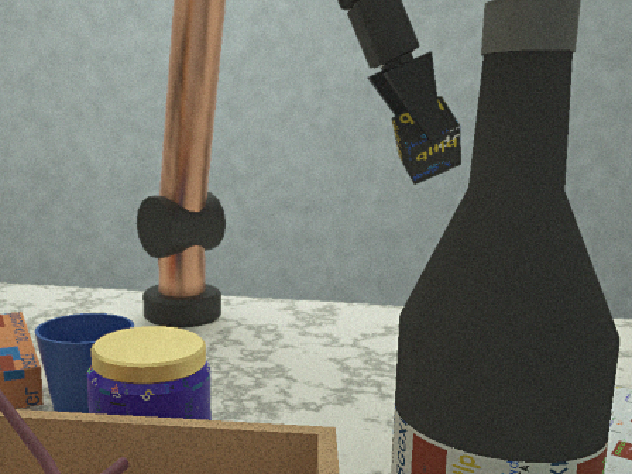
distance from camera to the bottle @ (505, 344):
23 cm
the box @ (421, 147) camera distance:
57 cm
true distance the bottle @ (505, 344) to the point at (169, 366):
26 cm
estimated 3D distance, the point at (546, 71) to the box @ (421, 147):
33 cm
larger camera distance the point at (174, 267) or the point at (20, 425):
The point at (174, 267)
